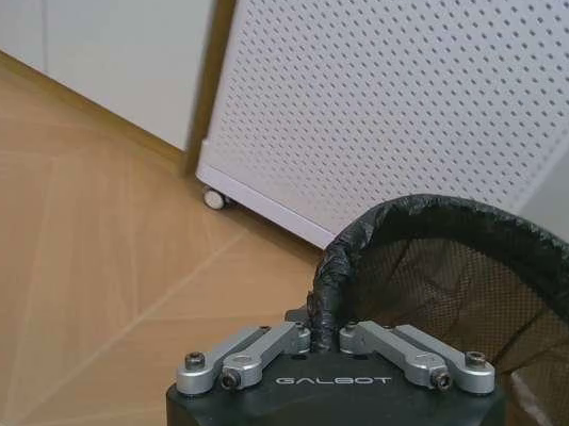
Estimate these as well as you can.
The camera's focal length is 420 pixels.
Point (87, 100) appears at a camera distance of 1010 mm.
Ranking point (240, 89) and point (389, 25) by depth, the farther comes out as point (240, 89).
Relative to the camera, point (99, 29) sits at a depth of 865 mm.
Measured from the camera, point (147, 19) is 804 mm away.
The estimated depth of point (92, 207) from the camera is 790 mm.
